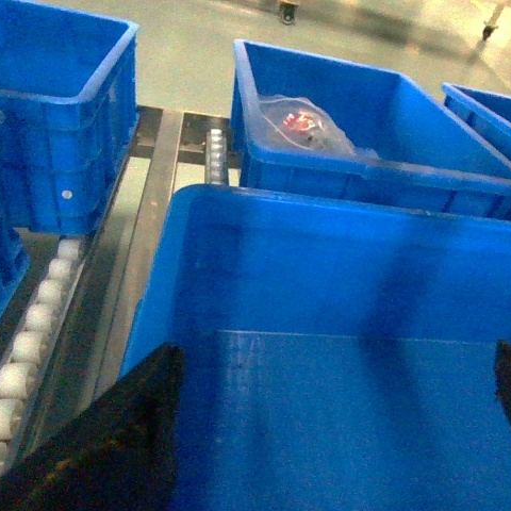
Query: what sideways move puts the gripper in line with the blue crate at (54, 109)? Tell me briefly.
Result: Maybe 0.249 meters left.
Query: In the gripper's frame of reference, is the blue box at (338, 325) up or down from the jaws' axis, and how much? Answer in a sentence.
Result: Go 0.208 meters down.
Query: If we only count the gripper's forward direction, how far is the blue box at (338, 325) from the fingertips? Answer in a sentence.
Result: The blue box at (338, 325) is 0.274 meters ahead.
